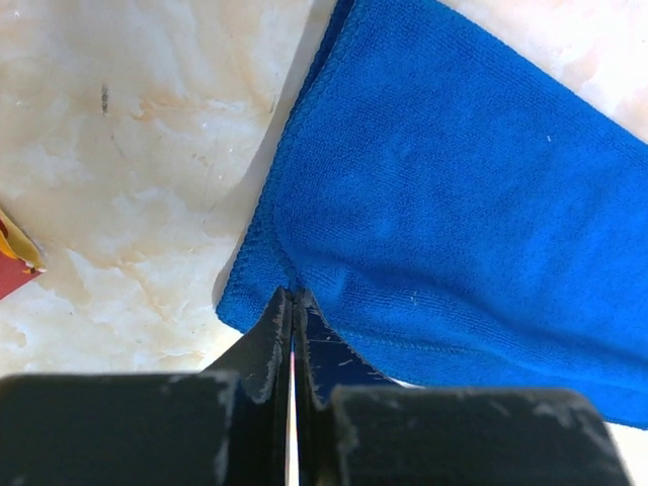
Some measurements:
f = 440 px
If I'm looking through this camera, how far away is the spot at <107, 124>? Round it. Roughly 0.14 metres.
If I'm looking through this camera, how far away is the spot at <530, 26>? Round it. Roughly 0.18 metres.
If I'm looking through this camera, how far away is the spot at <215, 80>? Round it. Roughly 0.15 metres.
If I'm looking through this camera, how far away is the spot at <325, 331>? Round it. Roughly 0.10 metres.
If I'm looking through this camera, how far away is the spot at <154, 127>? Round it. Roughly 0.15 metres.
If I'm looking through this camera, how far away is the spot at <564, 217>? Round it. Roughly 0.22 metres.
